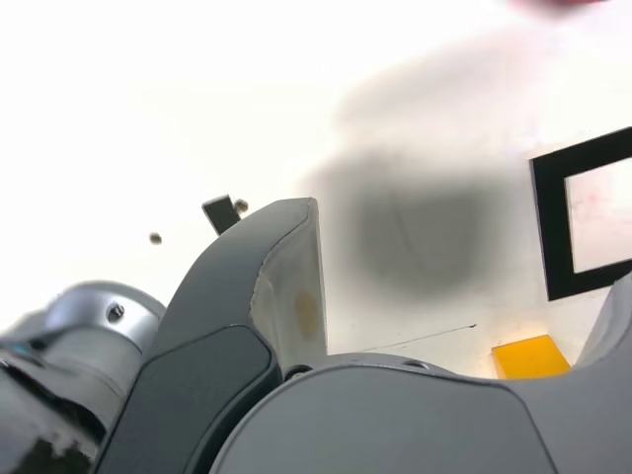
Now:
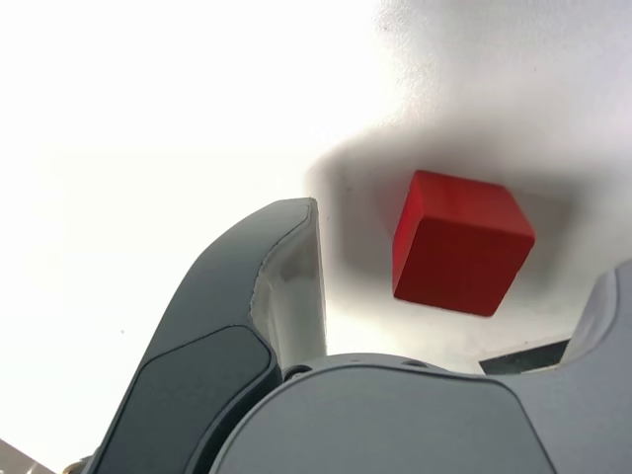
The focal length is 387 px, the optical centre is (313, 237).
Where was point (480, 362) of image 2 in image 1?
[533, 160]
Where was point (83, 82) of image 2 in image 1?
out of view
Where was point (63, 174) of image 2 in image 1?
out of view
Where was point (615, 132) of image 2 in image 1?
out of view
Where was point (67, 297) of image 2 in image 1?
[67, 30]
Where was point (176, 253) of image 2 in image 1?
out of view
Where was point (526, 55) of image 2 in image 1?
out of view
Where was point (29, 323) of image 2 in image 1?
out of view
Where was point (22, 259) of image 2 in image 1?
out of view
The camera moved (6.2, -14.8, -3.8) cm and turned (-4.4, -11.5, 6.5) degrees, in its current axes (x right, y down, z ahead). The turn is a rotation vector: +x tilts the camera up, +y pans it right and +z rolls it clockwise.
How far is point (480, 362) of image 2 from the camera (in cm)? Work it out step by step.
Match in image 1: (533, 160)
Lens distortion: small
With the camera's turn undone = (533, 160) rotated by (4.4, 11.5, -6.5) degrees = (643, 80)
Parallax in y = 80 - 362 = -282 px
Pixels from centre = 80 - 237 = -157 px
Depth = (focal length × move down - pixels from centre × move ahead) / parallax = (387 × (-14.8) - (-157) × (-3.8)) / (-282) = (-5727.6 - 596.6) / (-282) = -6324.2 / (-282) = 22.4 cm
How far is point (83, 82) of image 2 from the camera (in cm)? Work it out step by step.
Match in image 1: out of view, so can't triangulate
Depth by eye ≈ 16.4 cm
